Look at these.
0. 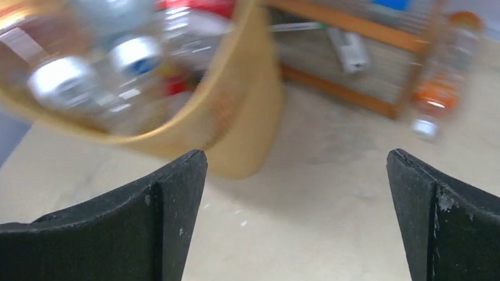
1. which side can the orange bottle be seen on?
Right.
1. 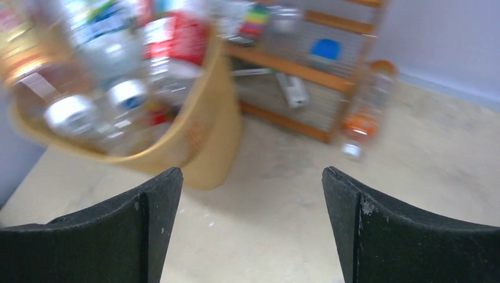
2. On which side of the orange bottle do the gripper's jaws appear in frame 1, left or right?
Left.
